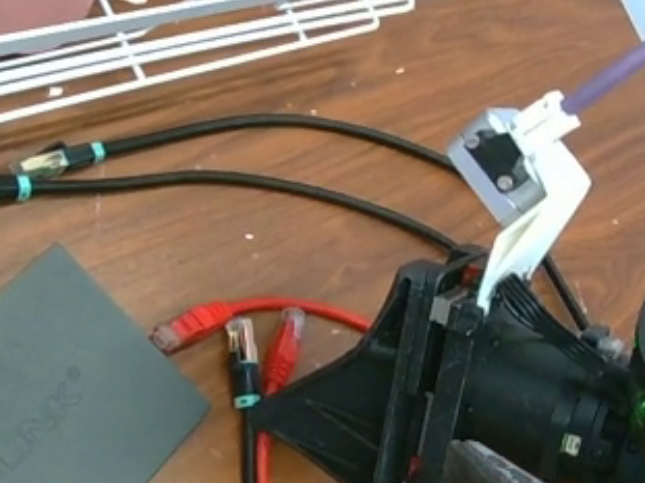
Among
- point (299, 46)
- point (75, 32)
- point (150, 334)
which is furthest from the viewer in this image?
point (299, 46)

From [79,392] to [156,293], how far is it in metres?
0.075

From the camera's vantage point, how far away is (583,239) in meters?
0.583

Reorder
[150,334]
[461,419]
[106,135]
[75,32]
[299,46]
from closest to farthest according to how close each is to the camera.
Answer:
1. [75,32]
2. [461,419]
3. [150,334]
4. [106,135]
5. [299,46]

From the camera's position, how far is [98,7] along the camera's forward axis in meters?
0.414

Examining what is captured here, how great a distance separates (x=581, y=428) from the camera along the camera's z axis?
29.0 centimetres

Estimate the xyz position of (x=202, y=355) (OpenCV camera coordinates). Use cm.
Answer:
(-5.8, 5.5, 38.6)

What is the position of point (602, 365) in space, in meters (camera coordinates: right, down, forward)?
(0.102, 0.046, 0.299)

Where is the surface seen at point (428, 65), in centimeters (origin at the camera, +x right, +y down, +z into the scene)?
(6.8, -11.5, 55.3)

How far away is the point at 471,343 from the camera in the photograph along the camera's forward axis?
298 millimetres

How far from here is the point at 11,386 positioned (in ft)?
1.005

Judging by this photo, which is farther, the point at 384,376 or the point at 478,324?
the point at 384,376

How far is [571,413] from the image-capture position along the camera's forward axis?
292mm

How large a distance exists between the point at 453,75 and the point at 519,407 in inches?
12.42

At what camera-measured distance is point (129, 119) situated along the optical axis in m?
0.410

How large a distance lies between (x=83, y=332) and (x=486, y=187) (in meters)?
0.172

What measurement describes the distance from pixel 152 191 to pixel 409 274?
153 mm

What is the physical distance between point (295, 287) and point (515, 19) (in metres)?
0.311

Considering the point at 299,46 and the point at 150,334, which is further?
the point at 299,46

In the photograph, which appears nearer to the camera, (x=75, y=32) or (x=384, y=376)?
(x=75, y=32)

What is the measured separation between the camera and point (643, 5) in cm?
77.3

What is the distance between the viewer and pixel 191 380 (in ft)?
1.238
